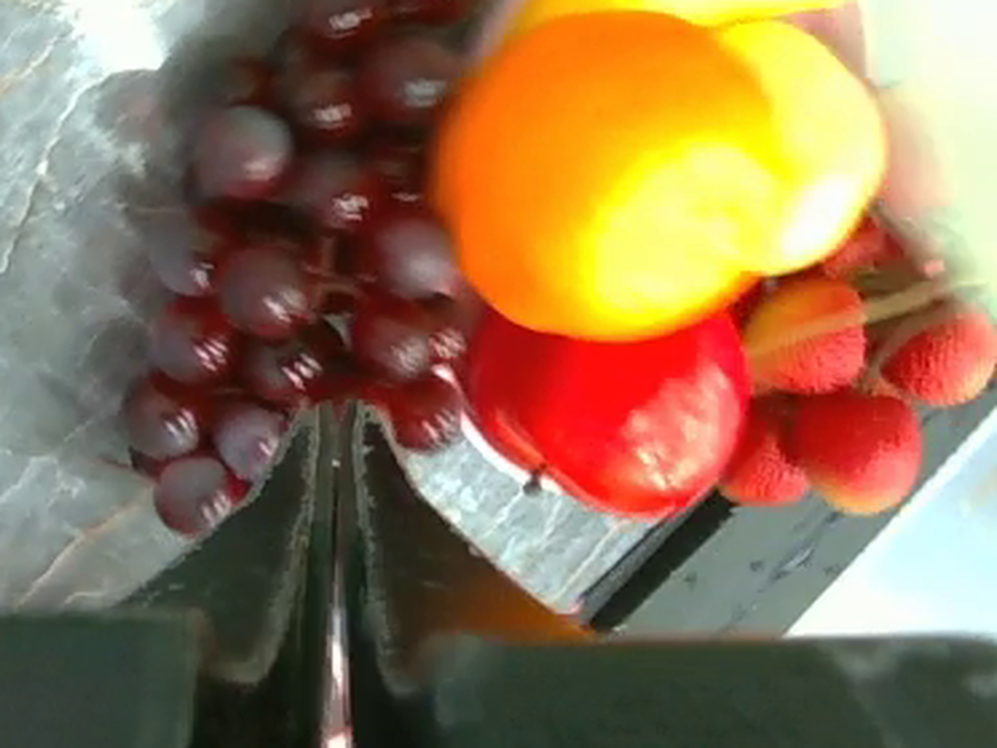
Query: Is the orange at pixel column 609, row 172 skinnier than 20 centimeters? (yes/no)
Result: Yes
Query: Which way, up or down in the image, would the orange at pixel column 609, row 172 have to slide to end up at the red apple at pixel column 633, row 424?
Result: Down
